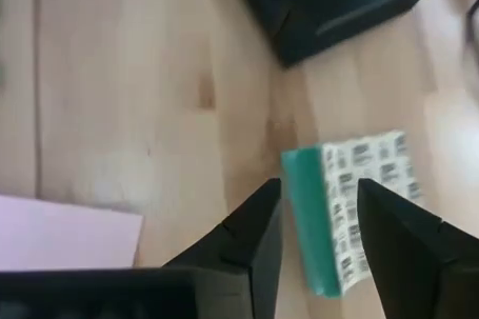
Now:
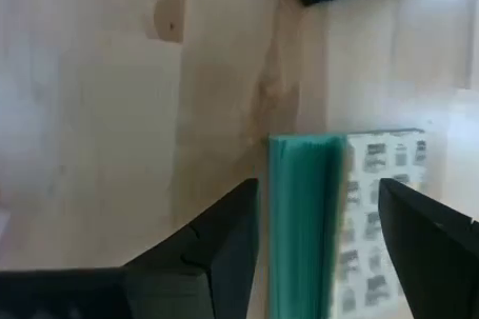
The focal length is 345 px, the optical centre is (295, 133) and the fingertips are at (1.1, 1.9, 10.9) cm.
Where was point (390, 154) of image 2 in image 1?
[373, 150]
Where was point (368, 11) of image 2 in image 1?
[333, 61]
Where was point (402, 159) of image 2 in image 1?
[386, 153]
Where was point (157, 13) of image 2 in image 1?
[199, 94]
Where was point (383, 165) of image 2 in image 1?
[370, 159]
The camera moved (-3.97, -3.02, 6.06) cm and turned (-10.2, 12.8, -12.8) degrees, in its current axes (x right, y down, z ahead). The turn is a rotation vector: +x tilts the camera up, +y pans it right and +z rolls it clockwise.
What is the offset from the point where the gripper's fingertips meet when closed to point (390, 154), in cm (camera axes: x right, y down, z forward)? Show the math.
Match in image 1: (373, 150)
Lens distortion: small
With the camera's turn undone = (373, 150) rotated by (10.2, -12.8, 12.8) degrees = (296, 97)
Disparity in x = 296 - 390 = -94 px
Pixels from centre = 296 - 295 = 1 px
Depth = (focal length * move right - pixels from centre * move ahead) / disparity = (345 * (-3.97) - 1 * 6.06) / (-94) = (-1369.65 - 6.06) / (-94) = -1375.71 / (-94) = 14.6 cm
Right of the camera = (x - centre x) * depth / focal length = (390 - 295) * 14.6 / 345 = 4.0 cm
Down from the camera = (y - centre y) * depth / focal length = (154 - 133) * 14.6 / 345 = 0.9 cm
Offset = (right, down, depth) - fingertips = (4.0, 0.9, 14.6) - (1.1, 1.9, 10.9) = (2.9, -1.0, 3.7) cm
Between the fingers? no
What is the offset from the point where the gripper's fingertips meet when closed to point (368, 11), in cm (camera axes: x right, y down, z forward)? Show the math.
Match in image 1: (333, 61)
Lens distortion: small
With the camera's turn undone = (333, 61) rotated by (10.2, -12.8, 12.8) degrees = (279, -3)
Disparity in x = 279 - 368 = -89 px
Pixels from centre = 279 - 295 = -16 px
Depth = (focal length * move right - pixels from centre * move ahead) / disparity = (345 * (-3.97) - (-16) * 6.06) / (-89) = (-1369.65 - (-96.96)) / (-89) = -1272.69 / (-89) = 14.3 cm
Right of the camera = (x - centre x) * depth / focal length = (368 - 295) * 14.3 / 345 = 3.0 cm
Down from the camera = (y - centre y) * depth / focal length = (11 - 133) * 14.3 / 345 = -5.1 cm
Offset = (right, down, depth) - fingertips = (3.0, -5.1, 14.3) - (1.1, 1.9, 10.9) = (1.9, -7.0, 3.4) cm
Between the fingers? no
